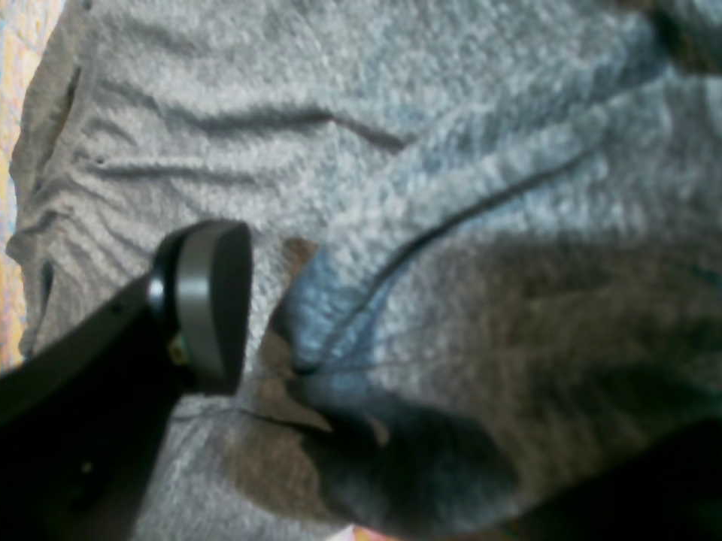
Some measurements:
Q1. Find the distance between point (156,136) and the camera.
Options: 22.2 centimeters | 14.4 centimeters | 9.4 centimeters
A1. 22.2 centimeters

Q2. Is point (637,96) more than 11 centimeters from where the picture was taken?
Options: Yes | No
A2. No

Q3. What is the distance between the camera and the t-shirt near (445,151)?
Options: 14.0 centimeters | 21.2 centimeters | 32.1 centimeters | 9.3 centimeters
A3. 9.3 centimeters

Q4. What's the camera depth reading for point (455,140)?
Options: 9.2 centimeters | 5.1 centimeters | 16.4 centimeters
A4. 9.2 centimeters

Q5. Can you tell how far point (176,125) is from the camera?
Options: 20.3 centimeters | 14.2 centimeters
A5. 20.3 centimeters

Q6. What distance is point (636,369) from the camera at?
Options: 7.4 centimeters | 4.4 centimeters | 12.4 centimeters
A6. 7.4 centimeters

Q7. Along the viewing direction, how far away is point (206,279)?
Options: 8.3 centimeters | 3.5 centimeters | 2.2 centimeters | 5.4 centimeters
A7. 8.3 centimeters

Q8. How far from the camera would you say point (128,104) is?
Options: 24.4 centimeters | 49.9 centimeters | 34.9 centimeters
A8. 24.4 centimeters

